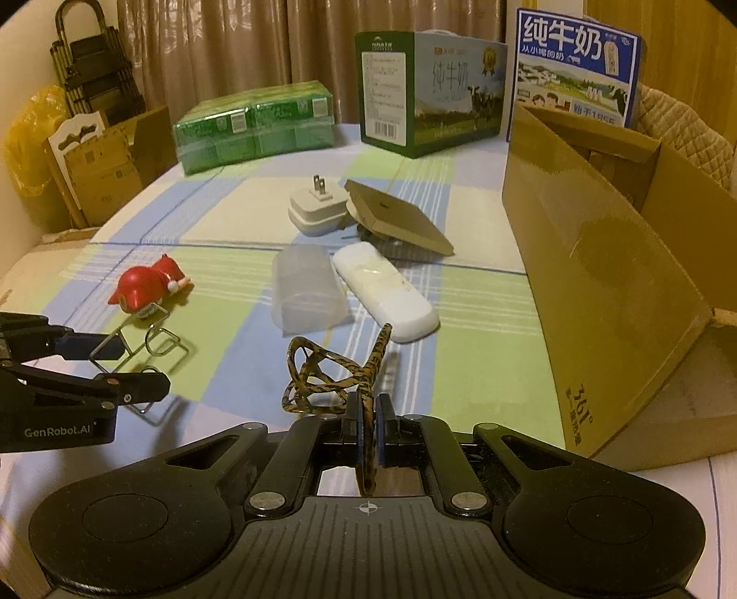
### Estimate how far from the lens pixel (262, 402) is. I need it in inches. Number only.
8.1

### Report the depth value at pixel (195, 58). I need it in inches. Number only.
44.9

### Does pixel (523, 512) lie farther from the camera than pixel (600, 393)?
No.

